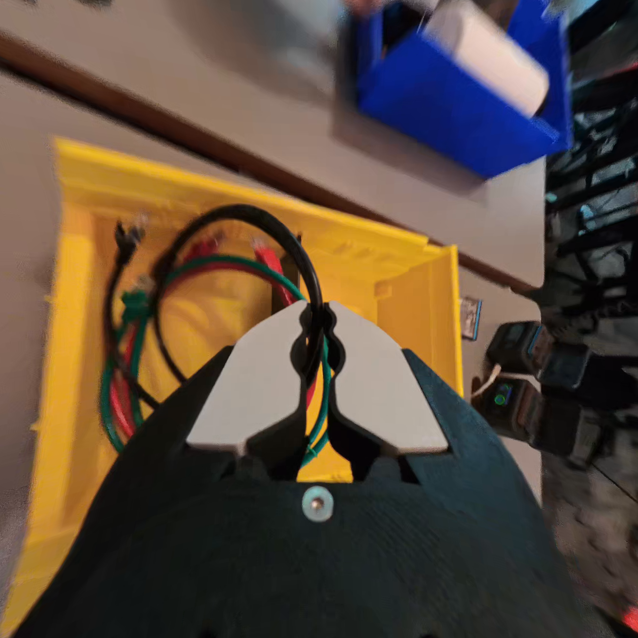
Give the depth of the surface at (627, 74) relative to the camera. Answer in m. 1.571
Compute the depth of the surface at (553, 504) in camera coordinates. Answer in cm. 163.0
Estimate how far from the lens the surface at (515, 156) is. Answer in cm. 38.3
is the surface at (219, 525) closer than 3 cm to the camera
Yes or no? No.
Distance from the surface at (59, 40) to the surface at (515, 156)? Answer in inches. 20.3
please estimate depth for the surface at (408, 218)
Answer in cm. 36.0
